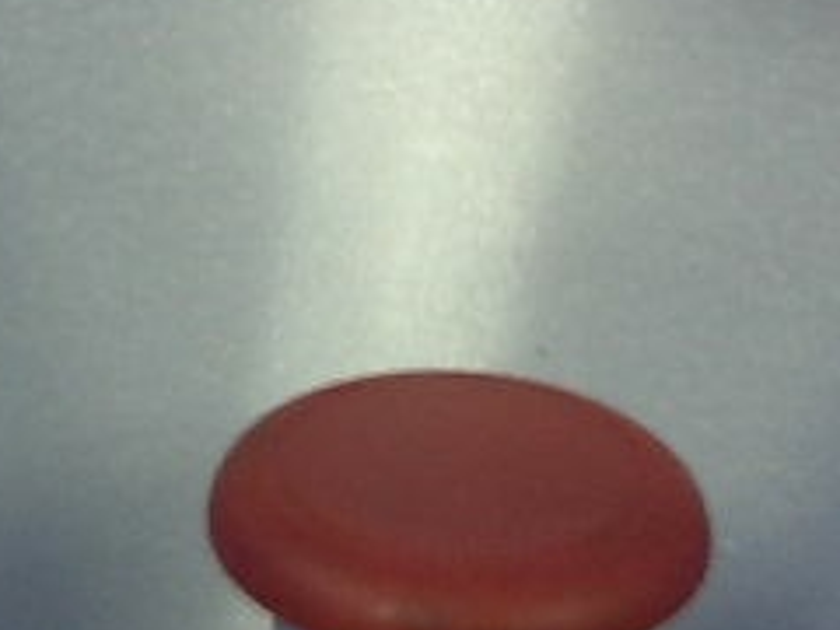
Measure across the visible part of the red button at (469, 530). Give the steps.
Actual size ~ 4.1 cm
Endpoints: (211, 530), (708, 530)
Size in the image = 708 - 211 = 497 px
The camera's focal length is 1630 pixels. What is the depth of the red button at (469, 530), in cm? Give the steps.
Distance = focal length * actual size / size in the image = 1630 * 4.1 / 497 = 13.4 cm
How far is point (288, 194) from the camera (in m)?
0.16
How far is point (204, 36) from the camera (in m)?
0.16
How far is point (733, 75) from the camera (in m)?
0.16
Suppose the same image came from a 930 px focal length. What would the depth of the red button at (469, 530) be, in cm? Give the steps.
Distance = focal length * actual size / size in the image = 930 * 4.1 / 497 = 7.7 cm
